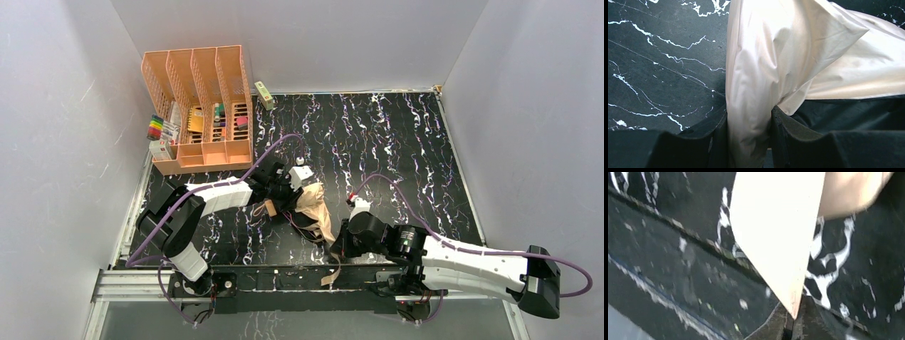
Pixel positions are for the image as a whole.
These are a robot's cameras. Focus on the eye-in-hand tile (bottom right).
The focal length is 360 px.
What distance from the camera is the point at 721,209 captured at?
262 millimetres

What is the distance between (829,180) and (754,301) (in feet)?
0.468

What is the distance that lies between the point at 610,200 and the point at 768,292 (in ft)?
0.657

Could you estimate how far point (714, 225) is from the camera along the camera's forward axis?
271 mm

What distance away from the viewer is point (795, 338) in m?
0.096

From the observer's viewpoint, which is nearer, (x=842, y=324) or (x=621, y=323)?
(x=842, y=324)

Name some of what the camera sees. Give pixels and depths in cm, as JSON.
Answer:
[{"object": "strap", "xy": [782, 220], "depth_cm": 12.9}]

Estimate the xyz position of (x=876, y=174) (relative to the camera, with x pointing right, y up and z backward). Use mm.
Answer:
(48, 33, -138)

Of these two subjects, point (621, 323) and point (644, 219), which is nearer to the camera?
point (644, 219)

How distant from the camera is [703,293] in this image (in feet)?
0.989

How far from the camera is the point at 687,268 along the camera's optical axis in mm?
307

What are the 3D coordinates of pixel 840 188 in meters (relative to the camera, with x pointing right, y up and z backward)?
(0.034, 0.027, -0.141)

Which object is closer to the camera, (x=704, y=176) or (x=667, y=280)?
(x=704, y=176)

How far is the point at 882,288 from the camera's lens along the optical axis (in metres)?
0.190

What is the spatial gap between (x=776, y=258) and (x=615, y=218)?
0.279m

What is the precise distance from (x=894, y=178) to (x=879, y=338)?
9.1 centimetres

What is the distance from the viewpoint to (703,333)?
310mm

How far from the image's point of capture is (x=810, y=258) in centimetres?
21.9
